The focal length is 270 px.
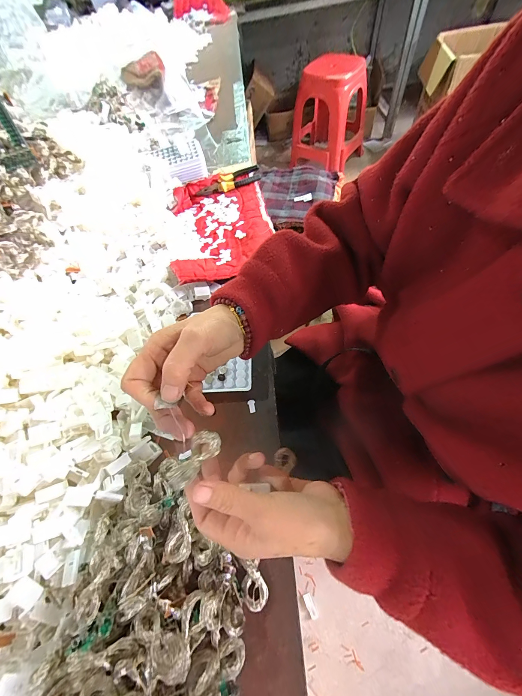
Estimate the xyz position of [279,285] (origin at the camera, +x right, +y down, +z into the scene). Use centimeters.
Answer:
(1.8, -6.1, 26.5)

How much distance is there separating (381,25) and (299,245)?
2.471 metres

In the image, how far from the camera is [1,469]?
0.918ft

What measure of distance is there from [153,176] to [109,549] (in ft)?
2.025

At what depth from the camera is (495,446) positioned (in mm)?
188

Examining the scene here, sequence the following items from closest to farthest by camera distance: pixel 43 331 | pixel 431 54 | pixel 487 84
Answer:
1. pixel 487 84
2. pixel 43 331
3. pixel 431 54

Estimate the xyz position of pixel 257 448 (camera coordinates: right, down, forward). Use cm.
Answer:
(-0.5, 12.4, 33.8)

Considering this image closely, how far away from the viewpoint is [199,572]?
0.892 feet

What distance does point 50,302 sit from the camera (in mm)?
426

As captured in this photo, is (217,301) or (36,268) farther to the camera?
(36,268)

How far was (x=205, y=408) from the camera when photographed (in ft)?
0.808

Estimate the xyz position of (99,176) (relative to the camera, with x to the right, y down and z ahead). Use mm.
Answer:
(-313, -331, 528)

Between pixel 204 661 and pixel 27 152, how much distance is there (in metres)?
0.720

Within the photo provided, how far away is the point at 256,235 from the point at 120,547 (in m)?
0.497

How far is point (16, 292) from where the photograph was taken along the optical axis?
16.28 inches

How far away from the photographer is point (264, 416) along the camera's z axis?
0.357m

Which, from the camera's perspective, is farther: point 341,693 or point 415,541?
point 341,693

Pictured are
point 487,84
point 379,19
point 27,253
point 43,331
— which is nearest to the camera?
point 487,84

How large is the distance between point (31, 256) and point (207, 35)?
1.362m

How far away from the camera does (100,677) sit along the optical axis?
0.225 meters

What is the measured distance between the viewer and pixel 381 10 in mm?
1634

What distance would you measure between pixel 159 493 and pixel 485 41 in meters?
2.276

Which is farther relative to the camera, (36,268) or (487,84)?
(36,268)
